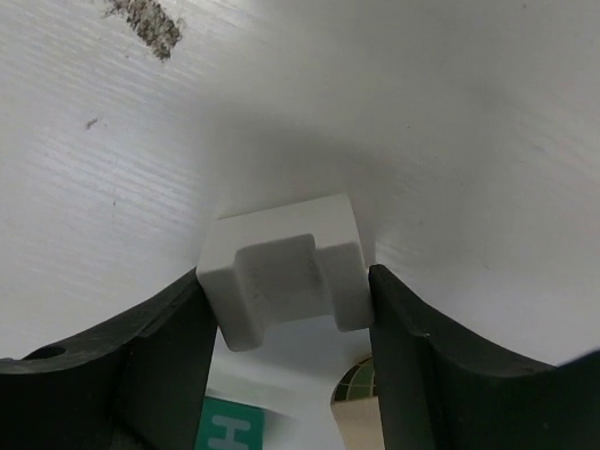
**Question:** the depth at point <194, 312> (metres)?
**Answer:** 0.12 metres

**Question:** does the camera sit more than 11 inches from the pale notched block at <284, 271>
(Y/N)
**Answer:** N

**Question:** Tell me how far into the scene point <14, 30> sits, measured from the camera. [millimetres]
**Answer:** 116 millimetres

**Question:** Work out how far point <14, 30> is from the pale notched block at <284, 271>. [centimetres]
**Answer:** 10 centimetres

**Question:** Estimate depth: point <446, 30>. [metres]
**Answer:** 0.12 metres

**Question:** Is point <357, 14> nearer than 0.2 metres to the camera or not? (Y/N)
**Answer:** Y

